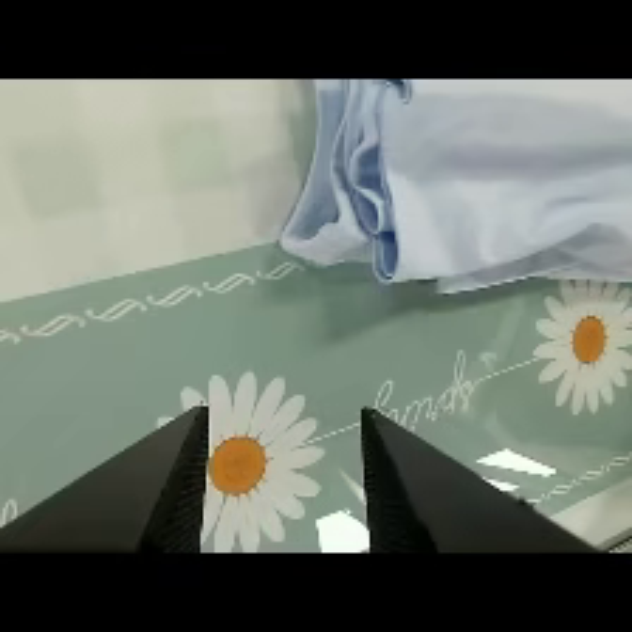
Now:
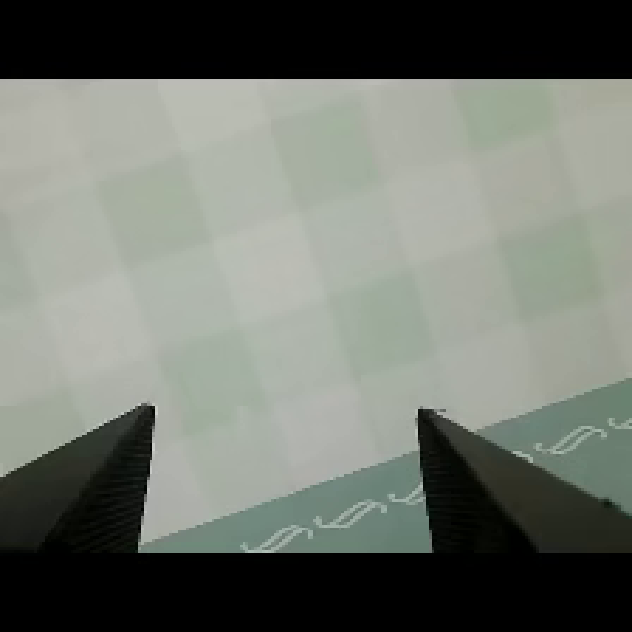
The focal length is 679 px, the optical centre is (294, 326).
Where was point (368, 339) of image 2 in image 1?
[303, 144]
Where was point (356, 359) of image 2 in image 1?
[295, 157]
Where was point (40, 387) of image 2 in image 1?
[61, 131]
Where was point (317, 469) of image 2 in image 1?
[261, 233]
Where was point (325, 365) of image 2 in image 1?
[274, 157]
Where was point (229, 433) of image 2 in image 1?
[204, 195]
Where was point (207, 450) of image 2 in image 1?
[186, 205]
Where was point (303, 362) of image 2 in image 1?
[260, 152]
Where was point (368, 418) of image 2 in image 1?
[298, 201]
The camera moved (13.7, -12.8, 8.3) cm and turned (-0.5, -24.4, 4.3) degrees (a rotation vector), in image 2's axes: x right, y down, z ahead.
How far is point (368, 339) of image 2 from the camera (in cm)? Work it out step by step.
In image 1: (303, 144)
Lens distortion: small
Corrected for the turn = (303, 144) rotated by (0.5, 24.4, -4.3) degrees = (597, 107)
Parallax in y = 107 - 339 = -232 px
Pixels from centre = 107 - 326 = -219 px
Depth = (focal length · move down - pixels from centre · move ahead) / parallax = (679 · (-12.8) - (-219) · 8.3) / (-232) = (-8691.2 - (-1817.7)) / (-232) = -6873.5 / (-232) = 29.6 cm
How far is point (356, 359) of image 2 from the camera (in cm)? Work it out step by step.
In image 1: (295, 157)
Lens distortion: small
Corrected for the turn = (295, 157) rotated by (0.5, 24.4, -4.3) degrees = (588, 123)
Parallax in y = 123 - 359 = -236 px
Pixels from centre = 123 - 326 = -203 px
Depth = (focal length · move down - pixels from centre · move ahead) / parallax = (679 · (-12.8) - (-203) · 8.3) / (-236) = (-8691.2 - (-1684.9)) / (-236) = -7006.3 / (-236) = 29.7 cm
